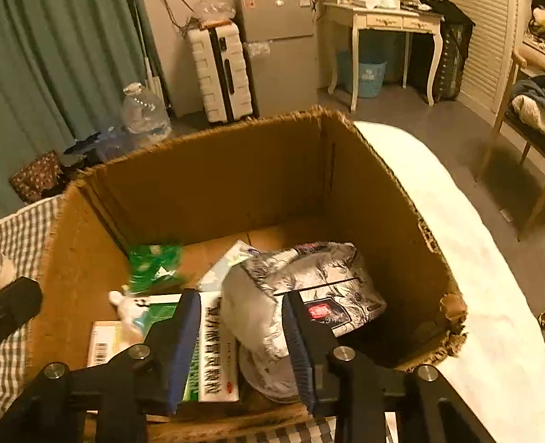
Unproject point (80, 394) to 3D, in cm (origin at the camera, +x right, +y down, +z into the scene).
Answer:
(-5.1, 4.8, 5.5)

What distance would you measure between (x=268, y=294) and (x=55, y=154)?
1902 mm

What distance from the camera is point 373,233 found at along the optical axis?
0.747 ft

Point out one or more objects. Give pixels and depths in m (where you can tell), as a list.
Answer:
- open cardboard box (377, 209): 0.212 m
- silver patterned bag (289, 284)
- green packet (153, 265): 0.283 m
- green-and-white carton (214, 354): 0.185 m

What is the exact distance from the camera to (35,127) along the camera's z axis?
134.0 centimetres

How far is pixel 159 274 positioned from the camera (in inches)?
10.88

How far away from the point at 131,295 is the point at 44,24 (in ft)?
6.712

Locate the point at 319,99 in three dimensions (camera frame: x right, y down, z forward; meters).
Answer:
(0.327, -0.809, 1.795)

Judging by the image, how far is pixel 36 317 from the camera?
13.6 centimetres

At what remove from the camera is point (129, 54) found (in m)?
1.484

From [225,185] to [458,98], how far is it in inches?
90.99

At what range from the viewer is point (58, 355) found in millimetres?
144

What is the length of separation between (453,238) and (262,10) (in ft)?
4.660

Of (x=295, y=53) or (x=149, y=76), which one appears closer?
(x=295, y=53)

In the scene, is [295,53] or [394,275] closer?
[394,275]

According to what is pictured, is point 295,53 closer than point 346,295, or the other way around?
point 346,295

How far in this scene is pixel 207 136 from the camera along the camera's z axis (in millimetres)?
236

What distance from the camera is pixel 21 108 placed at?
1173 mm
